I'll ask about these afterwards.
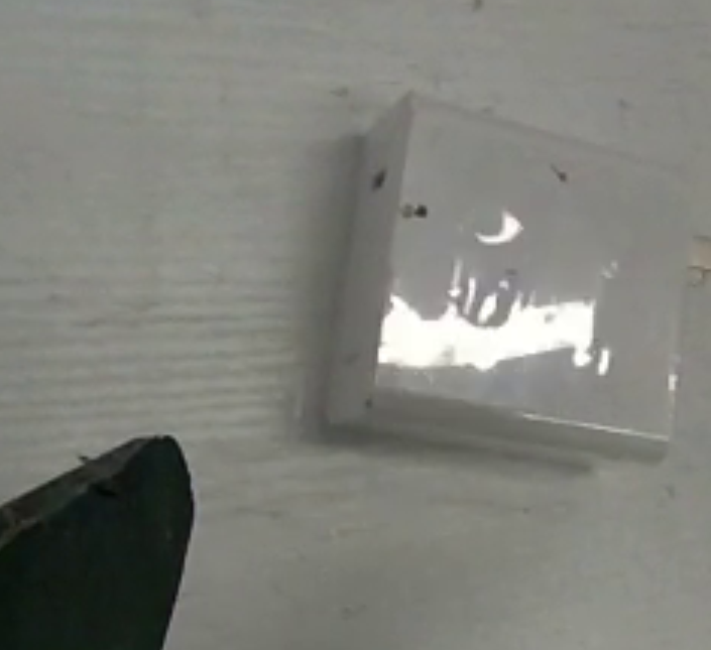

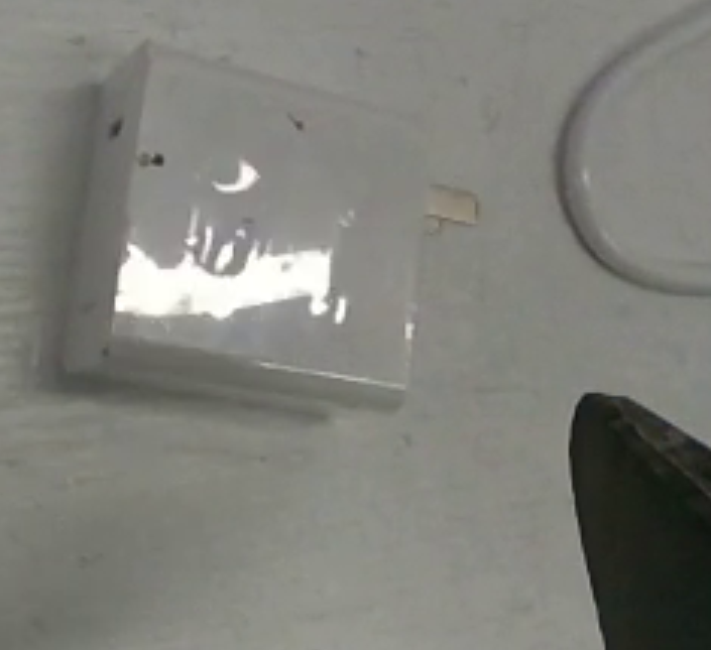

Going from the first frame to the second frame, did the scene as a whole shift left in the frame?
yes
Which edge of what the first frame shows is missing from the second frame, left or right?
left
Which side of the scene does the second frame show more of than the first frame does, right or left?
right
